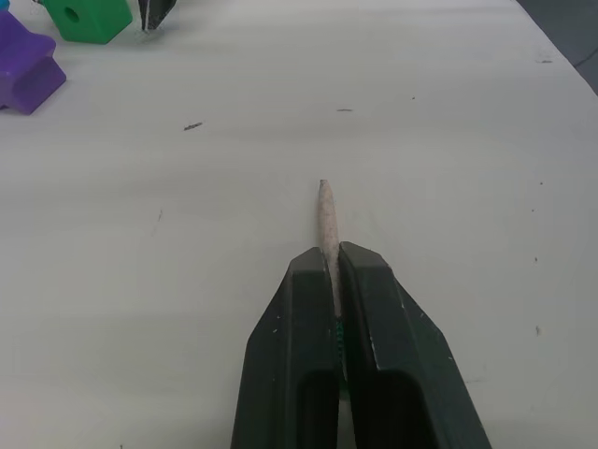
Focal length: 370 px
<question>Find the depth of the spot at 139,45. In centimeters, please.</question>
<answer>19.7</answer>
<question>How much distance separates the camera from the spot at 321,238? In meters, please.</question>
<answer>0.107</answer>
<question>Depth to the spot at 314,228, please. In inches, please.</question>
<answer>4.4</answer>
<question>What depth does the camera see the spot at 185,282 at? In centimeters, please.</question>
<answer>10.5</answer>
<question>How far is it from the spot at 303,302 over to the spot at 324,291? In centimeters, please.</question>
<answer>0.5</answer>
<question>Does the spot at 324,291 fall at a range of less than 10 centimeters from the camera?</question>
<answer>yes</answer>
